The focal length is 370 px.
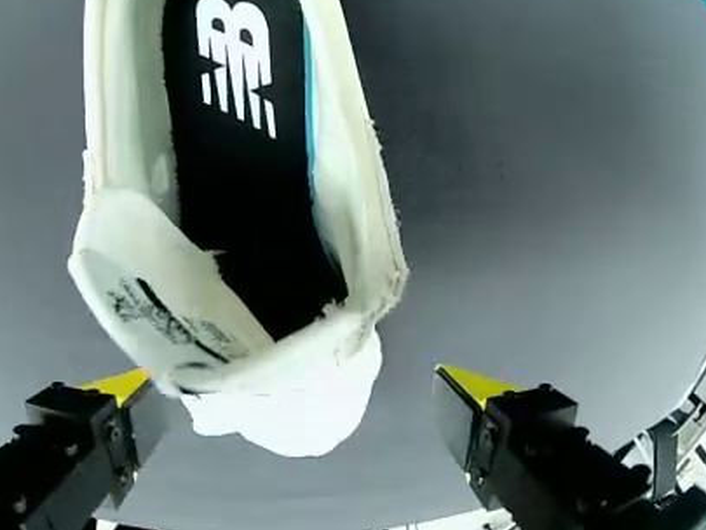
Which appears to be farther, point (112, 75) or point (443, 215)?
point (443, 215)

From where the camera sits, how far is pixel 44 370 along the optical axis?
0.209m

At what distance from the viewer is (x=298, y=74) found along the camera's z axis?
4.85 inches

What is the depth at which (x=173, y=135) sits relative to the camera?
0.420 ft

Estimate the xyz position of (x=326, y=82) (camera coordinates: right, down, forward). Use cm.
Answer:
(-0.6, -4.5, 8.3)

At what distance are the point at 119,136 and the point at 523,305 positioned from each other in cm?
26.3

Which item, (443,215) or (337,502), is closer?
(443,215)

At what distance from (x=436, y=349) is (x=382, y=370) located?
0.041 meters

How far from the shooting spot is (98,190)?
77mm

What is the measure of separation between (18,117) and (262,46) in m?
0.153

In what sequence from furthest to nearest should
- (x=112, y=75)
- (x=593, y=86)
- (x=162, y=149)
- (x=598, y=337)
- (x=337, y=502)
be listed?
(x=337, y=502), (x=598, y=337), (x=593, y=86), (x=162, y=149), (x=112, y=75)

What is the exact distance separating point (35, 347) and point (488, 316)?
34.1 cm

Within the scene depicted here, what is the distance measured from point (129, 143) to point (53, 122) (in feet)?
0.360

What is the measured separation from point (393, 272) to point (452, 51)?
0.135m

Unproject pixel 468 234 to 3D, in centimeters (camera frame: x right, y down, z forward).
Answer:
(6.9, -1.7, 21.2)

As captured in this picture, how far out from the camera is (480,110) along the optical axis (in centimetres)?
17.8

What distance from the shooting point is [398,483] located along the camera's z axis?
343 mm

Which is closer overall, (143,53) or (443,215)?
(143,53)

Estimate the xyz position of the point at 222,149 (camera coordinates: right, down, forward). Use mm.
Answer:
(-51, -46, 134)

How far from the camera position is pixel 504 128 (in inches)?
7.29

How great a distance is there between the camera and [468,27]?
156mm

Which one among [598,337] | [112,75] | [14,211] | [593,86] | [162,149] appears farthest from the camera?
[598,337]

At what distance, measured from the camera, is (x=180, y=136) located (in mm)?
129
